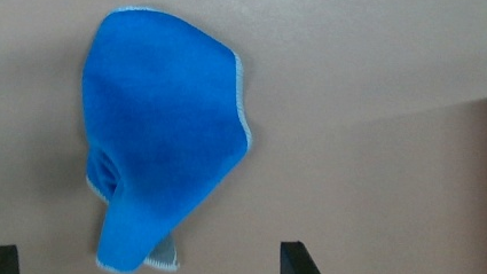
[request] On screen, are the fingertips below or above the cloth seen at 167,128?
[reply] In the image, the fingertips are below the cloth seen at 167,128.
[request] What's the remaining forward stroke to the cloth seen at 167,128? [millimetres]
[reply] 216 mm ahead.
